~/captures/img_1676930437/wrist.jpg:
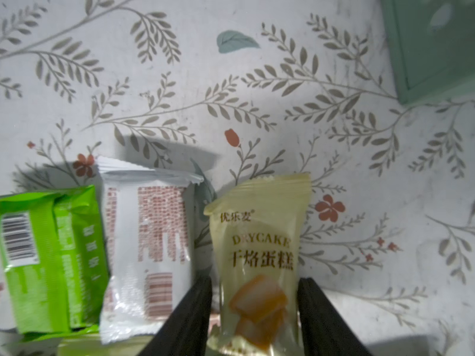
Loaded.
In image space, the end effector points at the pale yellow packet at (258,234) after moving up.
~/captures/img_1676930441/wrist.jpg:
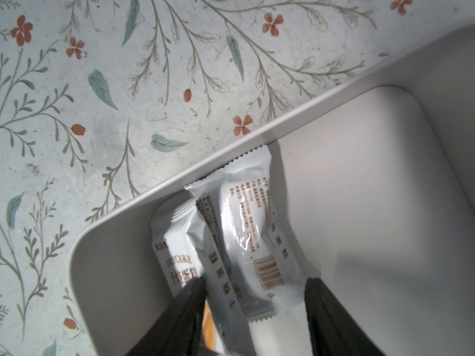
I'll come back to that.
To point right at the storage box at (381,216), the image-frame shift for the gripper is up.
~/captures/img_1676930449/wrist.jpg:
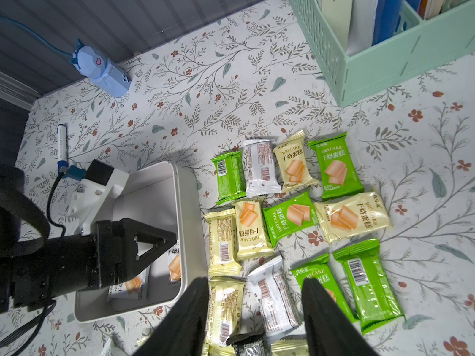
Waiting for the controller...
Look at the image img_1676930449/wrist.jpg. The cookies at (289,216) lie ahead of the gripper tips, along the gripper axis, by 6.5 inches.
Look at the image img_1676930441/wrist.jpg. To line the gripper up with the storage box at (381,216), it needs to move 2.9 inches to the right.
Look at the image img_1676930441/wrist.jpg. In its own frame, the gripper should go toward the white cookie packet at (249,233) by 0.2 inches to the left and 0.7 inches up.
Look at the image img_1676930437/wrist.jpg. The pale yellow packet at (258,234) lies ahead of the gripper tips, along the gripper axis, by 0.3 inches.
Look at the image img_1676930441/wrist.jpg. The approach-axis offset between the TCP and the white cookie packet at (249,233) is 0.6 inches.
